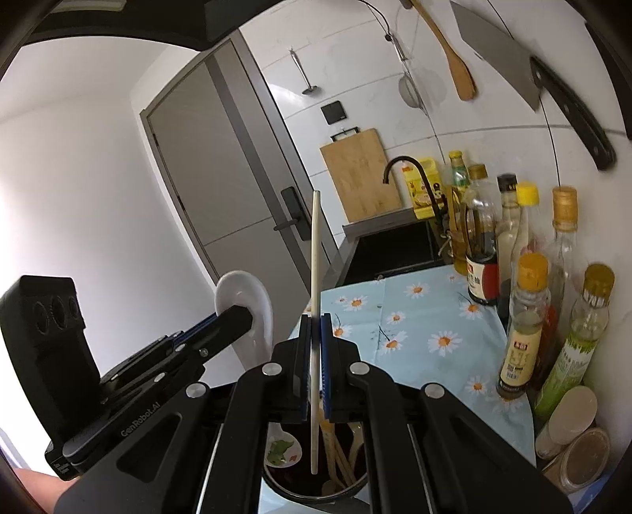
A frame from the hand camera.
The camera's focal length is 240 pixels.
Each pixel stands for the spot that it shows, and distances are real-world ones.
Q1. Give me the direct distance from the spot at x=261, y=120 to the spot at x=293, y=382. A rough figure will do. Spell it out.
A1. forty-seven inches

Q2. Roughly how far is the spot at x=498, y=220 from the spot at x=251, y=322 in the actual scene? A rough figure will do. Spell it out.
A2. fifteen inches

Q3. Is it the spot at x=261, y=120 or the spot at x=485, y=324 that's closer to the camera?
A3. the spot at x=485, y=324

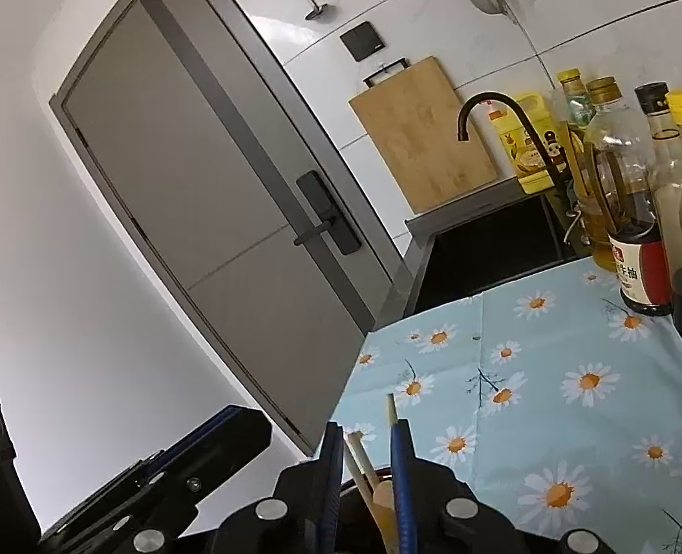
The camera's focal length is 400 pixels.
Q4. Give me the direct distance from the spot at x=70, y=187 to the spot at x=551, y=236. A rough figure will do. Spell it out.
A4. sixty-eight inches

Q5. Roughly how far is the spot at x=566, y=202 from the spot at x=667, y=335 in the actual scene? A rough figure will do. Spell it out.
A5. twenty inches

Q6. Is it the spot at x=70, y=187 or the spot at x=367, y=407 that's closer to the camera?
A6. the spot at x=367, y=407

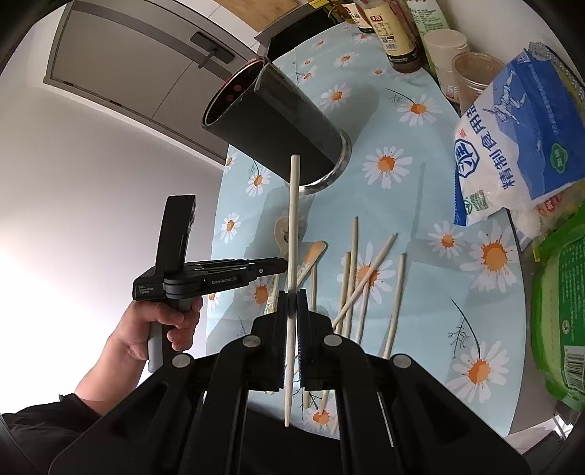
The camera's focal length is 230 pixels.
Q7. Give me the direct distance from the spot at x=261, y=415 to the spot at x=322, y=278. A rough figure will do. Spell it out.
A7. nine inches

Q8. Roughly how far is the spot at x=324, y=225 from the spot at x=355, y=271 in the actual scene? A rough figure will do. Spell it out.
A8. three inches

Q9. Is it the spot at x=261, y=415 or the spot at x=308, y=55 that's closer to the camera?
A9. the spot at x=261, y=415

